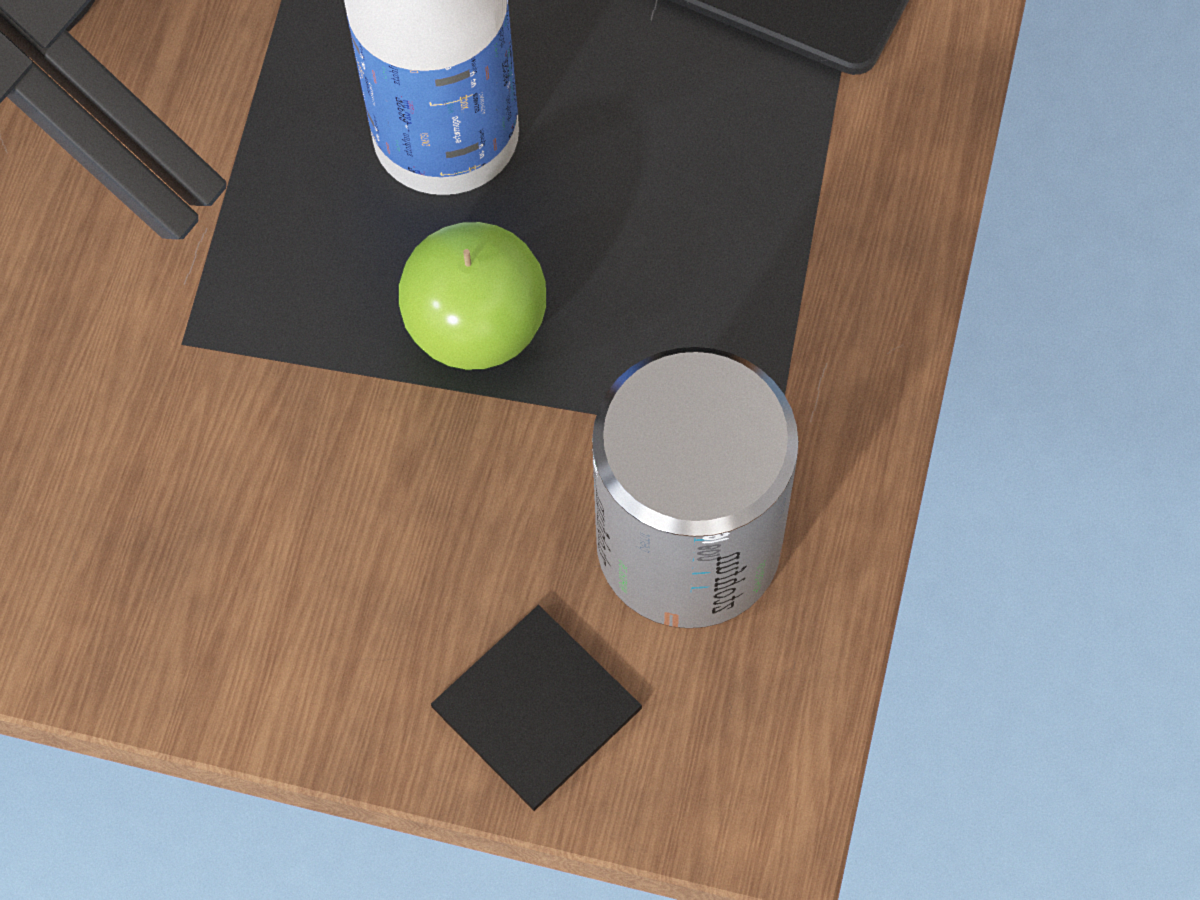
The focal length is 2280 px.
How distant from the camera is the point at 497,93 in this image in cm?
93.3

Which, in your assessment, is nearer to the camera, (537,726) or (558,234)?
(537,726)

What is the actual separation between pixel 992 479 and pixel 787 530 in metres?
0.69

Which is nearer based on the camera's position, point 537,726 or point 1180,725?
point 537,726

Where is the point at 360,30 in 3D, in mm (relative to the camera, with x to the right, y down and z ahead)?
(-93, -163, 886)

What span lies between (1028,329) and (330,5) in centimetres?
74.6

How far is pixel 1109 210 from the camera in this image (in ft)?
5.45

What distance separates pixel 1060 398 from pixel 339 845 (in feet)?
1.92

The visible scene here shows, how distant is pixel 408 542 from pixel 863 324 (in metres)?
0.21

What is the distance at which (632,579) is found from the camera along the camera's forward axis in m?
0.87

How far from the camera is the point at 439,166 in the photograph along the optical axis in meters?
0.96

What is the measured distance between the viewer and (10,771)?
4.941ft

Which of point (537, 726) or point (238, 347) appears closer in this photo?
point (537, 726)

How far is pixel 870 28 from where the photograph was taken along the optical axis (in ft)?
3.29

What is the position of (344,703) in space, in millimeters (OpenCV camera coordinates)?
(-100, 99, 893)

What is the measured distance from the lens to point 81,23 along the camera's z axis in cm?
101.9

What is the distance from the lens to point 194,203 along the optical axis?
590mm
